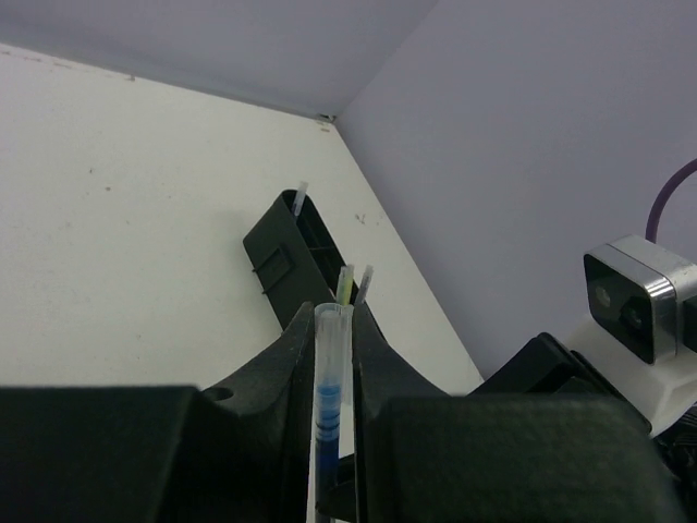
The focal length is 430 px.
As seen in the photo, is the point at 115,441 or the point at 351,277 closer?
the point at 115,441

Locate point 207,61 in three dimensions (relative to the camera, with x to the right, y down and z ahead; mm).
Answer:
(-241, -331, 687)

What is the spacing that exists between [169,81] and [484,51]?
556 mm

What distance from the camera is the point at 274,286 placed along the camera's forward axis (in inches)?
21.03

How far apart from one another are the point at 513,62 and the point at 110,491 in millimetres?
867

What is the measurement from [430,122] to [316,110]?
25.6cm

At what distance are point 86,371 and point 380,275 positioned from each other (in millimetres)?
477

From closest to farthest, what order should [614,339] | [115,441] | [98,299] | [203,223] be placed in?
1. [115,441]
2. [614,339]
3. [98,299]
4. [203,223]

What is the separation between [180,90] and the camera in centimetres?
65.6

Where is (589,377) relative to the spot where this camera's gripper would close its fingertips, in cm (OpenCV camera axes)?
(10.9, 2.4, 3.3)

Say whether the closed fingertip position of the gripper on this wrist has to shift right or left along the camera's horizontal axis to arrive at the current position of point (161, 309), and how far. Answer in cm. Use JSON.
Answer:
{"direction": "left", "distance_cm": 19.4}

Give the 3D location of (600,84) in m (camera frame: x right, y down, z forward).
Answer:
(0.392, -0.288, 0.671)

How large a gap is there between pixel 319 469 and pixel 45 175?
439mm

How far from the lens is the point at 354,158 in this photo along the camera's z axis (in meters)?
0.98

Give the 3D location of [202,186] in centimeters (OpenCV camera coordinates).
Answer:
(-20.8, -10.6, 57.6)

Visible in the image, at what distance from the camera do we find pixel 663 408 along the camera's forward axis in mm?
166

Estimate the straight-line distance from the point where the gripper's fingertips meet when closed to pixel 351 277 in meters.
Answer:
0.32

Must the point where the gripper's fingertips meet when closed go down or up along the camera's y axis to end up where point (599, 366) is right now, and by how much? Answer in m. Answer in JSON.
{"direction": "down", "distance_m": 0.021}

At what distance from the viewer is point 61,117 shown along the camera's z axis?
19.17 inches

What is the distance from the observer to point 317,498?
178mm

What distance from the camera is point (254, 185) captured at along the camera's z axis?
25.63 inches

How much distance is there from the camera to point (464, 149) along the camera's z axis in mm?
819

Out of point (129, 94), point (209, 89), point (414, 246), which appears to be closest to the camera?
point (129, 94)

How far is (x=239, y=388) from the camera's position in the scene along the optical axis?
0.08 meters

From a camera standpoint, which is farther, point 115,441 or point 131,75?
point 131,75

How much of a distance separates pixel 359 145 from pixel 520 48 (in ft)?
1.24

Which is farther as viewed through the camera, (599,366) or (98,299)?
(98,299)
